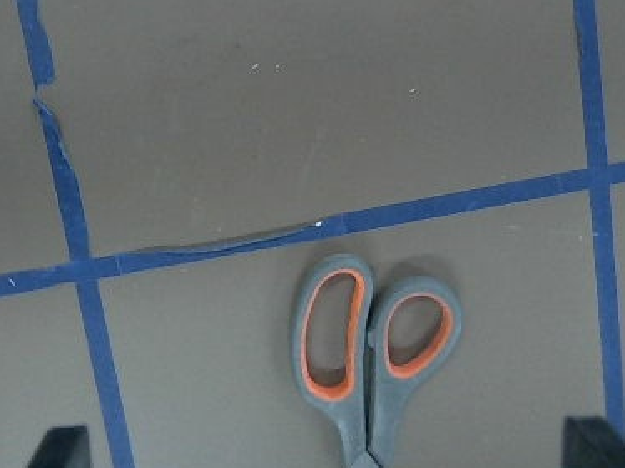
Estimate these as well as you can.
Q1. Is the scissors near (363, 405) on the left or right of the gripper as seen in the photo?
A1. Right.

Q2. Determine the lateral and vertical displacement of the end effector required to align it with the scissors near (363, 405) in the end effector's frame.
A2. 3.3 cm to the right and 7.8 cm down.

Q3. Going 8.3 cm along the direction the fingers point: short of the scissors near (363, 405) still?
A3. Yes.

